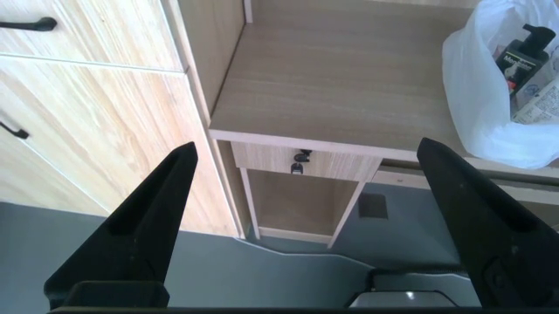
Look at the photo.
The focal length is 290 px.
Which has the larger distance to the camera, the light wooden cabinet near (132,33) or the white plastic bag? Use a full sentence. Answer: Of the light wooden cabinet near (132,33) and the white plastic bag, the one sitting further away is the white plastic bag.
